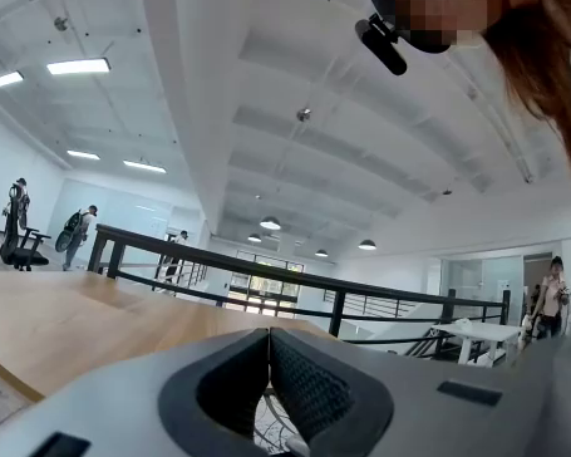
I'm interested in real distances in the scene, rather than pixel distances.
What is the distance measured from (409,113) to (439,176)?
87.33 inches

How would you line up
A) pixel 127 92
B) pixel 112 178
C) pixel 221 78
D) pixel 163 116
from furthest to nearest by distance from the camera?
pixel 112 178
pixel 163 116
pixel 127 92
pixel 221 78

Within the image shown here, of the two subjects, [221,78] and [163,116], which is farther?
[163,116]

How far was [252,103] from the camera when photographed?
311.3cm

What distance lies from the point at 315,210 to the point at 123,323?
6208mm

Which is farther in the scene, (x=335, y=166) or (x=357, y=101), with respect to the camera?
(x=335, y=166)

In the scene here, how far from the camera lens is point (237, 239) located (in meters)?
6.817

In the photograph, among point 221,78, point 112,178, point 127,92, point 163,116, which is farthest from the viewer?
point 112,178

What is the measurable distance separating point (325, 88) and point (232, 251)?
570.9 cm

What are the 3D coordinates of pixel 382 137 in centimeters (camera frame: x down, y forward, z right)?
(-177.6, 335.1, 189.5)

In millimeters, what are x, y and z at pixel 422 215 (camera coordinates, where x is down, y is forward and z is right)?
(-456, 5473, 4406)

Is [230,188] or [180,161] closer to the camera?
[180,161]

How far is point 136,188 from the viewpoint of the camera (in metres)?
4.894

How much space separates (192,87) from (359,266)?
6.997 metres

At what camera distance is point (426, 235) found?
5.326 m

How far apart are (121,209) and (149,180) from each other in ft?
4.228

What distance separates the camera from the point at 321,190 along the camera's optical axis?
5.415m

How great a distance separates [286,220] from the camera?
22.480 ft

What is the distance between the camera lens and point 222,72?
1.810m

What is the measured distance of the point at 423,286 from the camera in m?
5.268

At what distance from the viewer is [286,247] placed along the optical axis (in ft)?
22.124

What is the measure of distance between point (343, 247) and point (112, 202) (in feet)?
26.640

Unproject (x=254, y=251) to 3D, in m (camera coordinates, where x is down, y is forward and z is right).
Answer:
(0.843, 6.754, -1.135)
